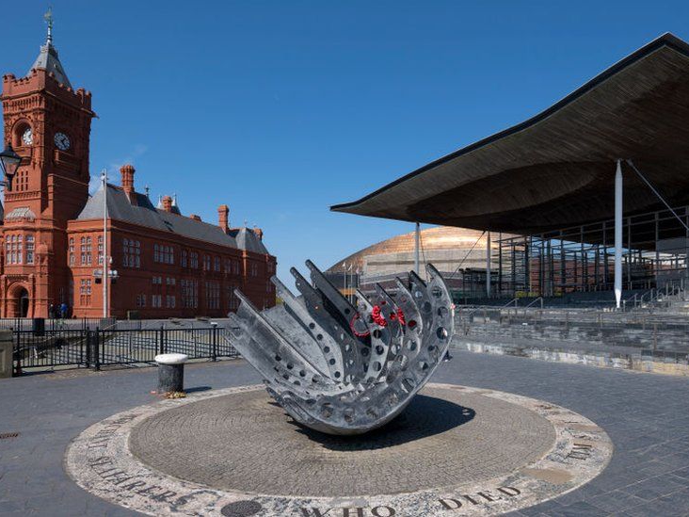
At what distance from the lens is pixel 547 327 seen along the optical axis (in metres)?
22.3

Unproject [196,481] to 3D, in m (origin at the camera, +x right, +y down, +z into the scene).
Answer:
(-1.77, 2.67, 5.79)

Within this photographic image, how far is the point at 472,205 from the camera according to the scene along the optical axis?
45.6m

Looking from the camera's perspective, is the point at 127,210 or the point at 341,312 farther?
the point at 127,210

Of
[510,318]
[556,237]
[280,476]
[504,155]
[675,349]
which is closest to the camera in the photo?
[280,476]

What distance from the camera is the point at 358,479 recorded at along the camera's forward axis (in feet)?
19.1

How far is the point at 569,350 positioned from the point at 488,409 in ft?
30.0

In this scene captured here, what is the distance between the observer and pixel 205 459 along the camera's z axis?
6.59 metres

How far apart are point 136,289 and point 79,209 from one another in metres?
10.8

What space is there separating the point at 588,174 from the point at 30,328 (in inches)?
1615

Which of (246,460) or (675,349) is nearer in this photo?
(246,460)

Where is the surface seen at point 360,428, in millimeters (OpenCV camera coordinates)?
(227, 2423, 6785)

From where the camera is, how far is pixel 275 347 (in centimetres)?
815

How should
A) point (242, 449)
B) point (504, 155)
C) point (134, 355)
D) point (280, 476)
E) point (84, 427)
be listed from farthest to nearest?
point (504, 155)
point (134, 355)
point (84, 427)
point (242, 449)
point (280, 476)

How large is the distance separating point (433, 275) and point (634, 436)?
402cm

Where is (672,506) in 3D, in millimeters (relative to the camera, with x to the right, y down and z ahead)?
(3440, 2596, 4872)

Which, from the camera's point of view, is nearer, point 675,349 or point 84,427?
point 84,427

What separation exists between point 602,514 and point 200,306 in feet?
202

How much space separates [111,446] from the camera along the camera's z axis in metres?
7.28

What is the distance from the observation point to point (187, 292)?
60362 mm

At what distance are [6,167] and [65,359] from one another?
39.0ft

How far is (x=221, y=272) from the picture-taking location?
68.9 m

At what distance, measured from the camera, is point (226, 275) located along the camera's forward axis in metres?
69.6
